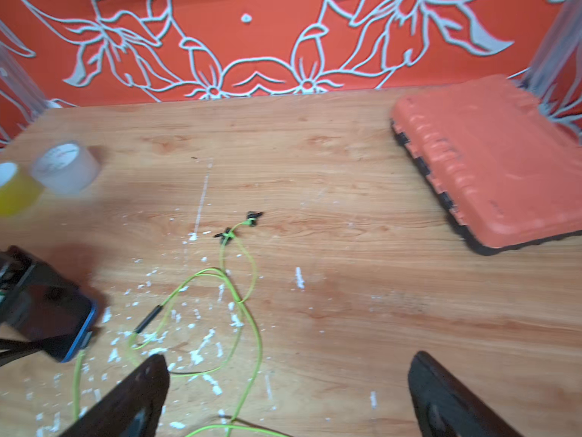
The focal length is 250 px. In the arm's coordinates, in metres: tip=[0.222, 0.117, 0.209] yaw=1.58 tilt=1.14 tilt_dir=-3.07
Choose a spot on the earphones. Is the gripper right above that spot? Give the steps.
Earphones: pixel (237, 303)
Going straight down, the gripper lands at: (319, 412)
Error right in the image: about -0.095 m
Error up in the image: about 0.105 m
Image right, in the arm's axes = (cos(yaw), sin(yaw)) = (cos(1.58), sin(1.58)) = (-0.009, 1.000)
Image up, in the arm's axes = (-sin(yaw), cos(yaw)) = (-1.000, -0.009)
Move = error right * image right + error up * image up = -0.095 * (-0.009, 1.000) + 0.105 * (-1.000, -0.009) = (-0.104, -0.096) m
Target = tip + move = (0.222, 0.117) + (-0.104, -0.096) = (0.118, 0.021) m
Distance to move = sqrt((-0.104)^2 + (-0.096)^2) = 0.142 m
Lined up (within 0.02 m)? 0.142 >= 0.02, so no
